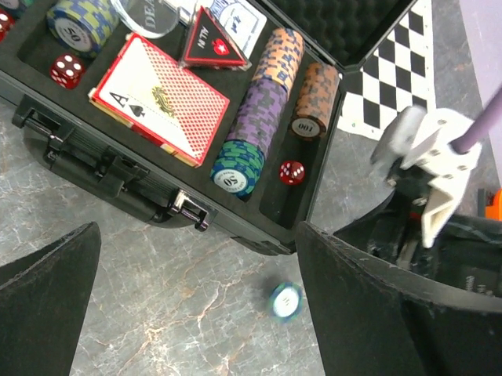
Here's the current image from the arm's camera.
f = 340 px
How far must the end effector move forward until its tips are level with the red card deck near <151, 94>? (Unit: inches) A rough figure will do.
5

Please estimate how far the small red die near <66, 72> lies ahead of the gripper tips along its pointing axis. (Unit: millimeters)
130

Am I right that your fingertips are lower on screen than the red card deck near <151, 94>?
yes

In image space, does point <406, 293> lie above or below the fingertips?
below

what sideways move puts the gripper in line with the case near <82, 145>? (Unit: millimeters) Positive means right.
-84

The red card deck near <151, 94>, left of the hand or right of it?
left

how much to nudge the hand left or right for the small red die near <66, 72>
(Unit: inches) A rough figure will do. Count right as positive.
-4

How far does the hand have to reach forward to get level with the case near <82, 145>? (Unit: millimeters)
100

